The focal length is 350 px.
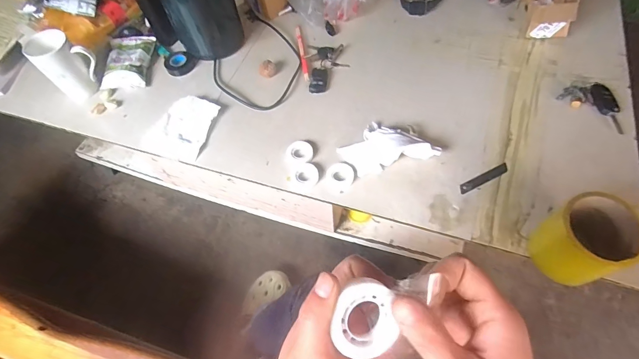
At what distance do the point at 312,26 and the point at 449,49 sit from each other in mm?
305

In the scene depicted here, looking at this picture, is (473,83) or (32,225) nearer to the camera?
(473,83)

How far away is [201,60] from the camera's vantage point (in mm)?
799

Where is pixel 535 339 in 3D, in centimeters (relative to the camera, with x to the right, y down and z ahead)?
(50.2, 37.3, 80.5)

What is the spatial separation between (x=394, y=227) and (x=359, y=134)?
1.120 ft

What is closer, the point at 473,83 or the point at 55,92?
the point at 473,83

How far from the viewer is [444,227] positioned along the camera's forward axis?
55.0 cm

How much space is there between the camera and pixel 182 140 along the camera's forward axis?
688mm

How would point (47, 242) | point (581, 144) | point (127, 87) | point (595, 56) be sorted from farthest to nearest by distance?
point (47, 242)
point (127, 87)
point (595, 56)
point (581, 144)

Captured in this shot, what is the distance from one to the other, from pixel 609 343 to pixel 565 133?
1.774ft

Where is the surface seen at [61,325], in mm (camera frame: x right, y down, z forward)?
(-478, 270, 646)

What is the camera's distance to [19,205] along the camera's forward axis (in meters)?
1.153

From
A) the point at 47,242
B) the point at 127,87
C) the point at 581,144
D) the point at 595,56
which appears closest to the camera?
the point at 581,144

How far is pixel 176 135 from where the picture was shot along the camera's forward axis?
696 millimetres

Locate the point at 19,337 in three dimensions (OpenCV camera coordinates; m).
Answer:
(-0.543, 0.286, 0.631)

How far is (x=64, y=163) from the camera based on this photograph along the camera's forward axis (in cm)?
121.6

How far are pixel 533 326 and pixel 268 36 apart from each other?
91.9 centimetres

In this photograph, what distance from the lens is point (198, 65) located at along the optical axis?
79.6cm

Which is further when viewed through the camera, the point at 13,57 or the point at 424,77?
the point at 13,57

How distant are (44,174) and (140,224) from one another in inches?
17.38

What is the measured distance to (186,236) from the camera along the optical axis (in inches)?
41.47

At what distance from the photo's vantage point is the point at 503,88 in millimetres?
666

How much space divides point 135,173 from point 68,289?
0.374 metres
